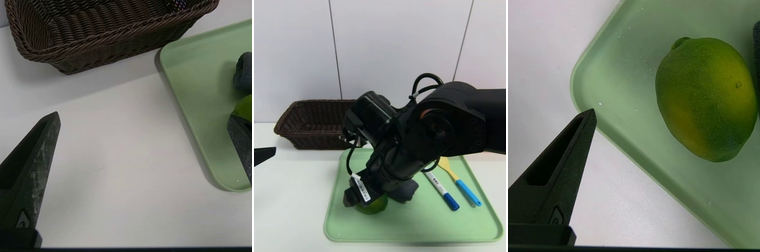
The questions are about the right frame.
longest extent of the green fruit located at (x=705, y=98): 0.08 m
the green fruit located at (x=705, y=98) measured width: 0.06 m
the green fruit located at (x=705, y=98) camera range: 0.12 m
